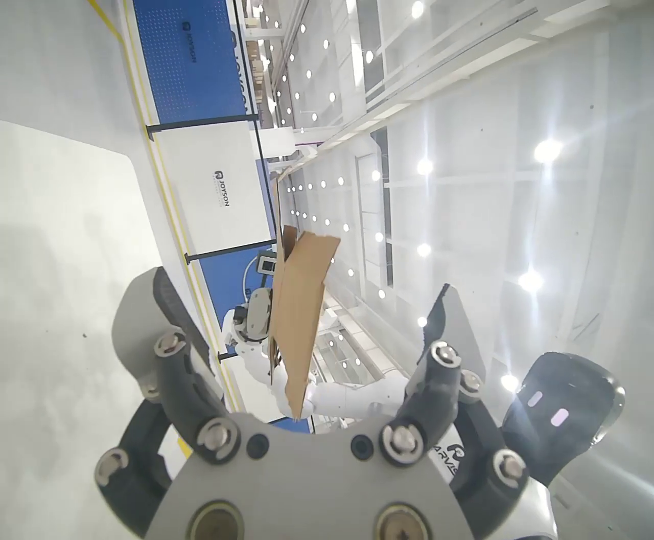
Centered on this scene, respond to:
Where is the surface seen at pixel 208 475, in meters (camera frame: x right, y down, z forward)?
(-0.023, 0.044, 0.051)

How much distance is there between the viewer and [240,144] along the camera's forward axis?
2.73m

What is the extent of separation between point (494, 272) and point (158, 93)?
514.8cm

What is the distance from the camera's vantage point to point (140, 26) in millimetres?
2183

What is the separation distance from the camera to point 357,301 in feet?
24.30

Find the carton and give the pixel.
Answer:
(300, 306)

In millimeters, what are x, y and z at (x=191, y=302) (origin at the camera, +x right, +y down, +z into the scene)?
(-1409, 322, 2817)

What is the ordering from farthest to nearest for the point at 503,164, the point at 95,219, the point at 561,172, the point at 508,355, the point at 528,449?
1. the point at 508,355
2. the point at 503,164
3. the point at 561,172
4. the point at 528,449
5. the point at 95,219

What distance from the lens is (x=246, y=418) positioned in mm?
63

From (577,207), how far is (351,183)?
4.60m

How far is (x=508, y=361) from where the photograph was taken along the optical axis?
390.9 cm

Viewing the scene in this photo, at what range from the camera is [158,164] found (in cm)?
257.6

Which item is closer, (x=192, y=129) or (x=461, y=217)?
(x=192, y=129)

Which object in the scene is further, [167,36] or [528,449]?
[167,36]

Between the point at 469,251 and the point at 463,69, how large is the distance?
2.77m

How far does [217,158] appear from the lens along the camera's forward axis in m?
2.72

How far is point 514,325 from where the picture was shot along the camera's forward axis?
376.4 centimetres

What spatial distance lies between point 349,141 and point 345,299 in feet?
14.81
